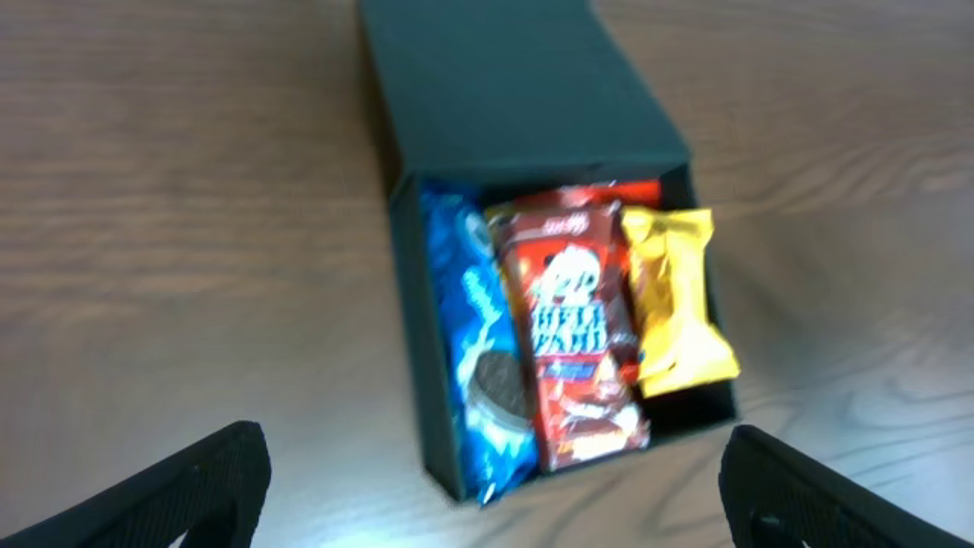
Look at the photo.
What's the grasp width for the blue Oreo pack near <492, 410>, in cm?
3.7 centimetres
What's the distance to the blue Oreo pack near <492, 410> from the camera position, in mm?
254 millimetres
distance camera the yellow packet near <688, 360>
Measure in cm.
30.8 centimetres
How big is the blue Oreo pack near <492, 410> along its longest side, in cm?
16.2 centimetres
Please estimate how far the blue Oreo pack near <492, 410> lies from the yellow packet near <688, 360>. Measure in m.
0.135 metres
